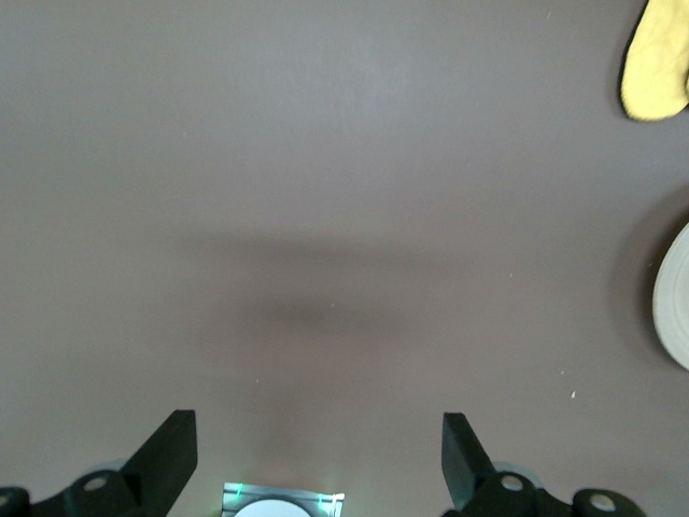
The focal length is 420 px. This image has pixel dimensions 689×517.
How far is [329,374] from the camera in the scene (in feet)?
2.03

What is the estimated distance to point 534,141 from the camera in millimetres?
539

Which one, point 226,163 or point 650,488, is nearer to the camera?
point 226,163

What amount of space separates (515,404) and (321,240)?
39.3 cm

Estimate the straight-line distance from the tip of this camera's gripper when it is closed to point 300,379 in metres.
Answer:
0.47

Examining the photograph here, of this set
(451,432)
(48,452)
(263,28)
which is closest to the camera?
(451,432)

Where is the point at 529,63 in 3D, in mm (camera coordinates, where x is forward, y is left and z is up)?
(514, -225, 249)

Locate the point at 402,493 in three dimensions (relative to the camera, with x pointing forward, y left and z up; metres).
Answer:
(0.682, -0.089, -0.379)

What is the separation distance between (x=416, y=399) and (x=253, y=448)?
267 millimetres

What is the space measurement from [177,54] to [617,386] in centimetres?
77.6

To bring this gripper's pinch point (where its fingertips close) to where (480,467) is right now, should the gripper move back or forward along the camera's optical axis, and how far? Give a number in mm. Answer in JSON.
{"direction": "back", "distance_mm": 50}

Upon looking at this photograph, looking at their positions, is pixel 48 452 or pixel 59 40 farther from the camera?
pixel 48 452

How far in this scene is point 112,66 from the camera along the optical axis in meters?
0.51

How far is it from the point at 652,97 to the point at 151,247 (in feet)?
2.21

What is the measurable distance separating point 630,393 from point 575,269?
23.1cm

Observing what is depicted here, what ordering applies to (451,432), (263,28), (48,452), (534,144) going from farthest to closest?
(48,452)
(534,144)
(263,28)
(451,432)

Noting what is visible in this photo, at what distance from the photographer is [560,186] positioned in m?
0.56

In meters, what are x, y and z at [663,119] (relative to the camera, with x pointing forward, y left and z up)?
(0.533, -0.407, 0.186)

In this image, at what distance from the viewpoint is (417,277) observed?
22.94 inches

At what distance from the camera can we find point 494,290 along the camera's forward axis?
1.939ft

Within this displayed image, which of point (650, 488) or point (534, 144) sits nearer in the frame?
point (534, 144)

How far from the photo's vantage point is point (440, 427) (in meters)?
0.65

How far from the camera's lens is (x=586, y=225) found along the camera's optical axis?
0.57 meters

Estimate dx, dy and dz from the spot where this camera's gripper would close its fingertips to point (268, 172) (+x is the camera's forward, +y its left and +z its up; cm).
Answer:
(37.7, 9.2, 17.9)

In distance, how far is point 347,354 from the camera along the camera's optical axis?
0.61 m

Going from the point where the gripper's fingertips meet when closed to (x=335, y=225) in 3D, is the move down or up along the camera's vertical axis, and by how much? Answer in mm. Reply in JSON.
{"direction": "up", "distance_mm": 112}

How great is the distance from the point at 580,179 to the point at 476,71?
200mm
